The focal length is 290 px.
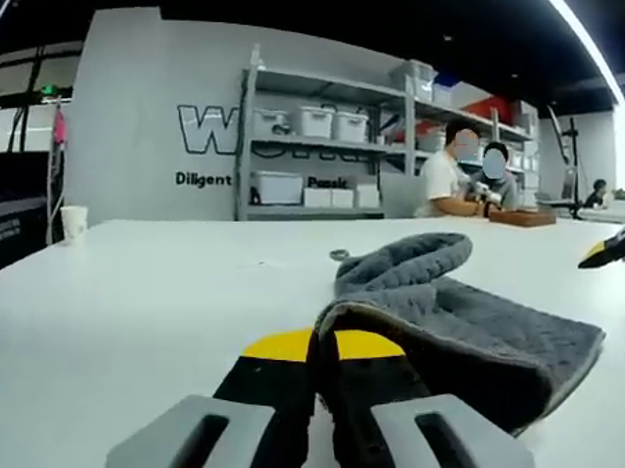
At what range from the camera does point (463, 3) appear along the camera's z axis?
1.917 metres

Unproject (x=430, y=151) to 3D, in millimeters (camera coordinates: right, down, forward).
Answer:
(1335, -906, 3032)

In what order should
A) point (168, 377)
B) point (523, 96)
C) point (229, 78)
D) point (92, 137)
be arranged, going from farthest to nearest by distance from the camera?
point (523, 96) → point (229, 78) → point (92, 137) → point (168, 377)

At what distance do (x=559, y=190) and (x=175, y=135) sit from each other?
643.0cm

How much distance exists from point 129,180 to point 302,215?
5.574ft

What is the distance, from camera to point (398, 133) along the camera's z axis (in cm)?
305.5

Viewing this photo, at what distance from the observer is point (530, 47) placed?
2.368 meters

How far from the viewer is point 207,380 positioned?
19.7 cm

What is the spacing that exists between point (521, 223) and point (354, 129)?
165.0cm

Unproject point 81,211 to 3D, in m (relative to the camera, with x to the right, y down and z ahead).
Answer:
(-0.513, -0.032, 0.501)

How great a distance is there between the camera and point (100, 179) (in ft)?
6.777

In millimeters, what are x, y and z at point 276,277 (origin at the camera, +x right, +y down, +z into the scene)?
(-57, 69, 459)

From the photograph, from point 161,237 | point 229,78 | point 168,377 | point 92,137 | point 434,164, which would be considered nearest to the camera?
point 168,377

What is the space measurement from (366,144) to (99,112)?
245.2cm

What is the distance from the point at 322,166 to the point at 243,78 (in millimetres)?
1221

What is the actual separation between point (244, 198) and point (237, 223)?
117.2cm

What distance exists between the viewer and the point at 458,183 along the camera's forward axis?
158.3 centimetres

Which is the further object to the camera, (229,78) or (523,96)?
(523,96)

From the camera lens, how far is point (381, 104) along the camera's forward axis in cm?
292.8

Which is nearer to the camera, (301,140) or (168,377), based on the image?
(168,377)

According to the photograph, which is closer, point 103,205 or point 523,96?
point 103,205

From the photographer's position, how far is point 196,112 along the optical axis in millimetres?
2426

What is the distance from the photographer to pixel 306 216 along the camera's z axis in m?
2.903
